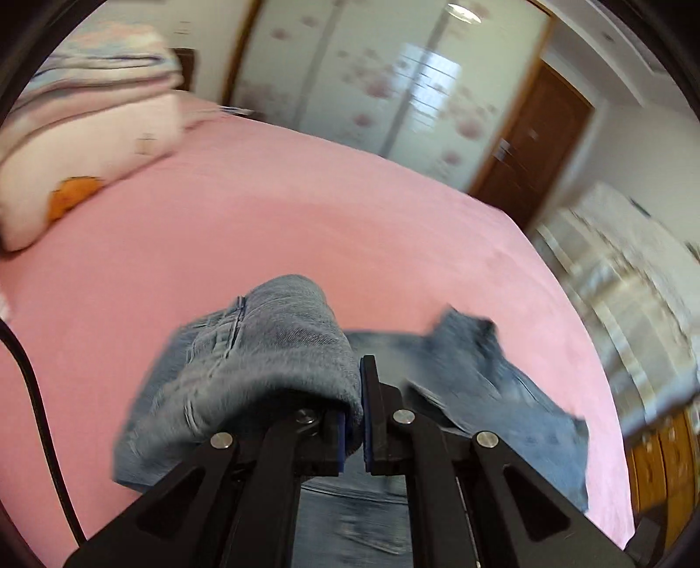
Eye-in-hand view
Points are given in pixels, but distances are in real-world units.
The point at x=350, y=160 and the point at x=397, y=222 are 51.3 cm apart.
From where the picture was taken, the point at x=479, y=190 is about 243.5 cm away.
The estimated depth of the point at x=397, y=222 from the camera is 69.7 cm.
Of the point at x=175, y=491 and the point at x=331, y=282, nearest the camera position is the point at x=175, y=491.
The camera is separated from the point at x=532, y=195 by 230.5 cm.
